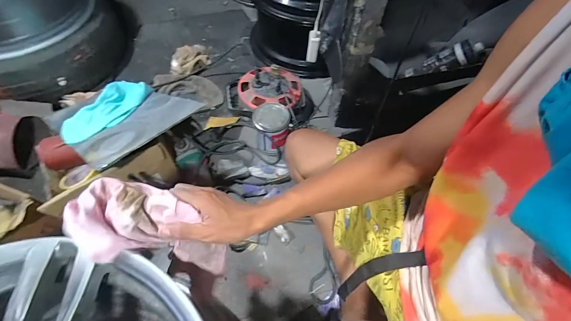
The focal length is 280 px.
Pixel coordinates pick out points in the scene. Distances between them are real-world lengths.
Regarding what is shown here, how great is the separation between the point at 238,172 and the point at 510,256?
666 mm

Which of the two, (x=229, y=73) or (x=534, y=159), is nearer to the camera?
(x=534, y=159)

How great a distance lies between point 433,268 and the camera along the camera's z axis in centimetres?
34.4

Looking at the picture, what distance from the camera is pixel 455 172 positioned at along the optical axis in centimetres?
30.6

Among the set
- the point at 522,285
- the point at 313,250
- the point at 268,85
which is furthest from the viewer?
the point at 268,85

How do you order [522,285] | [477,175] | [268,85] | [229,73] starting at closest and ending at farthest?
[522,285], [477,175], [268,85], [229,73]

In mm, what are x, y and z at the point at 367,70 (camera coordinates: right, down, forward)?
(200, -218, 685)

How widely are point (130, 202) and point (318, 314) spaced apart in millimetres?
497

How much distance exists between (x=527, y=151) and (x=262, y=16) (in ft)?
2.846

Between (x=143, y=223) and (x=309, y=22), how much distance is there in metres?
0.762

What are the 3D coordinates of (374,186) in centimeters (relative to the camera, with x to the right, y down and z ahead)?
(12.8, 3.8, 40.5)

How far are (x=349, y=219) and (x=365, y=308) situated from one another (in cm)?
21.9

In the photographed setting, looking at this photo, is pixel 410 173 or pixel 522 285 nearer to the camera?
pixel 522 285

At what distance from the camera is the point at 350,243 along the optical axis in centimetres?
50.4

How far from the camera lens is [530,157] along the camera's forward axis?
0.763 feet

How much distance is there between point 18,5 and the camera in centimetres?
82.1

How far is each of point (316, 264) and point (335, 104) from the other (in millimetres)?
424

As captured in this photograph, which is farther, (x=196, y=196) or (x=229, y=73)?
(x=229, y=73)

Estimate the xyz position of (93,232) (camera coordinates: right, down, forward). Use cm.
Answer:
(-22.7, 8.6, 33.3)

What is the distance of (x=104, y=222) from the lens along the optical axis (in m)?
0.340

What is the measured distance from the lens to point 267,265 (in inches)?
27.83

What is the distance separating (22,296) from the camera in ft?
1.091

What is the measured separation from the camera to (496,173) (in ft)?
0.857
